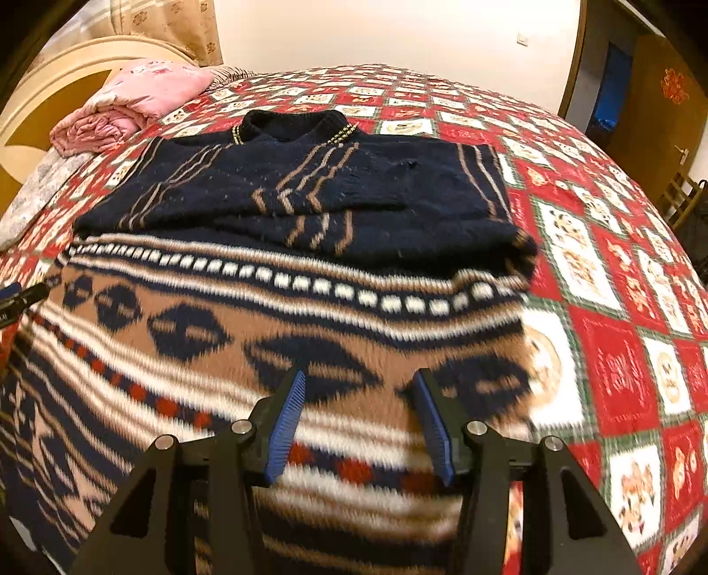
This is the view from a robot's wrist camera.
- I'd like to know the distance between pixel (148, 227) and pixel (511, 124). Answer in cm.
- The 3D distance between pixel (148, 227) and pixel (511, 124) comes to 64.0 centimeters.
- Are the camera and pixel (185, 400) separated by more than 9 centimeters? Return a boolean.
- True
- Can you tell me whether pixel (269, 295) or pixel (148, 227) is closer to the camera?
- Between pixel (269, 295) and pixel (148, 227), the one that comes first in depth is pixel (269, 295).
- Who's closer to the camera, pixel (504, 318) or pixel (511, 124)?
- The nearer to the camera, of pixel (504, 318) and pixel (511, 124), is pixel (504, 318).
